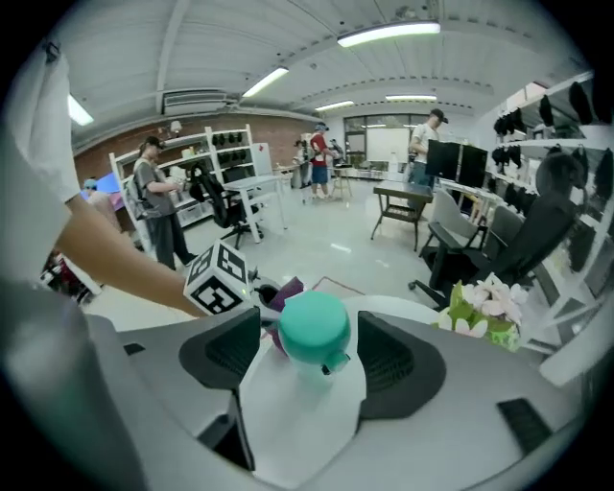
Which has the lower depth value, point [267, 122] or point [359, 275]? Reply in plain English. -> Point [359, 275] is closer to the camera.
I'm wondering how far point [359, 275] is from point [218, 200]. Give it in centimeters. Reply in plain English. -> 178 centimetres
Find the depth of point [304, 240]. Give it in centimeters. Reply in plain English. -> I'd say 194 centimetres.
